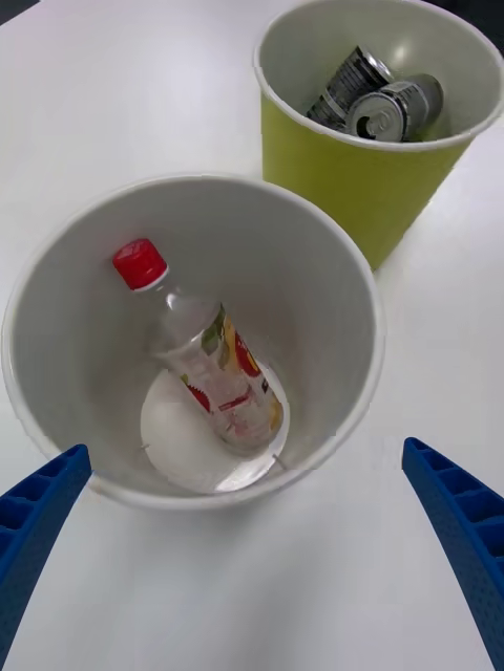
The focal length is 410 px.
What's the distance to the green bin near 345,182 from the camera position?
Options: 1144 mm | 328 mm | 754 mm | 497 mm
328 mm

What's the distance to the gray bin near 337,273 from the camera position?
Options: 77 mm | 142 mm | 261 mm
261 mm

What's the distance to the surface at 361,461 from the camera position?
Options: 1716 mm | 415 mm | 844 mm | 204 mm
415 mm

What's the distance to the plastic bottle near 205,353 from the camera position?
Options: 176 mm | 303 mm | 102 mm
303 mm

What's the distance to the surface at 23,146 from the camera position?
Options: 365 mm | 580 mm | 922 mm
580 mm

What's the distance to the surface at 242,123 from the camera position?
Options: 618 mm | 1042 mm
618 mm

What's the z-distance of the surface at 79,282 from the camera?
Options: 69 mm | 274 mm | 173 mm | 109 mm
274 mm

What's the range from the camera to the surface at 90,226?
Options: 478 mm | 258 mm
258 mm

